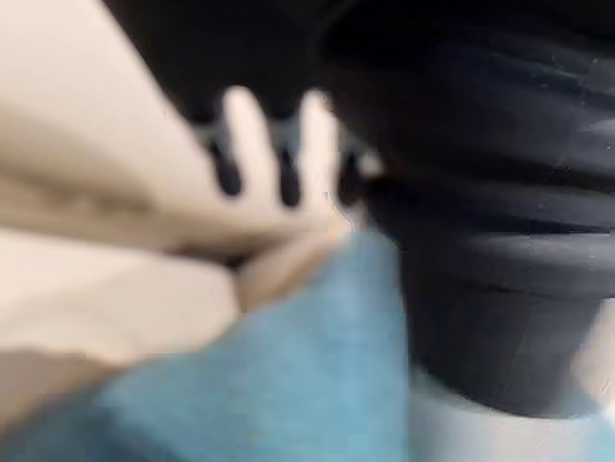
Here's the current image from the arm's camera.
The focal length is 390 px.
Query: Range to the point at (517, 456)?
(A) 2.6 centimeters
(B) 4.2 centimeters
(C) 6.8 centimeters
(D) 10.9 centimeters
Result: (C) 6.8 centimeters
Query: How far from the camera would you say the point at (456, 160) is?
(A) 6.1 centimeters
(B) 2.1 centimeters
(C) 4.3 centimeters
(D) 3.0 centimeters
Result: (A) 6.1 centimeters
Query: From where this photo was taken, how far away is the point at (417, 266)?
(A) 6.8 centimeters
(B) 22.9 centimeters
(C) 12.5 centimeters
(D) 42.1 centimeters
Result: (A) 6.8 centimeters
